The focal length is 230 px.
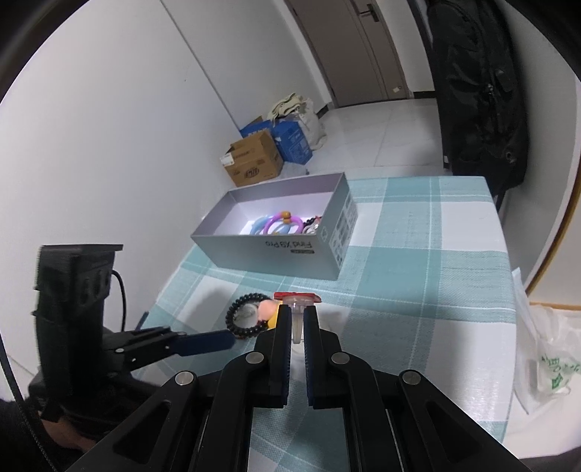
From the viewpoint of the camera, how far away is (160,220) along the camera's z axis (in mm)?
958

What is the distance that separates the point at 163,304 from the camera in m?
0.302

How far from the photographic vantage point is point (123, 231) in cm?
80.9

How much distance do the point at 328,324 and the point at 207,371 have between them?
0.435ft

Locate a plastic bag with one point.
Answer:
(545, 355)

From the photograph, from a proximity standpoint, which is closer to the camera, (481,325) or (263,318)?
(481,325)

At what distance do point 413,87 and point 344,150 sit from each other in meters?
1.275

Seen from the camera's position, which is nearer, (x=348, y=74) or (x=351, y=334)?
(x=351, y=334)

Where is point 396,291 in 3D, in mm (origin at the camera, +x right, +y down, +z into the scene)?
(91, 46, 177)

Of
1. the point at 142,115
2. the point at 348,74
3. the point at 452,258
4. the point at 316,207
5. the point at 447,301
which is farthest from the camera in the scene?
the point at 348,74

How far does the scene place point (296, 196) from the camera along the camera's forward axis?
0.286m

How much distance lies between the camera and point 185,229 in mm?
1076

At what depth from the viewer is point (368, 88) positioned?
1910mm

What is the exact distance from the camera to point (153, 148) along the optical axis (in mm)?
886

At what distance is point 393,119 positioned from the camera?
4.904 ft

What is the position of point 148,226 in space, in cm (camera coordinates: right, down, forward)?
(-65.2, -5.3, 90.8)

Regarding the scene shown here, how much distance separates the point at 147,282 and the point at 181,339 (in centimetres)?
94.9

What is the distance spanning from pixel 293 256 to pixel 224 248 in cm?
9.1
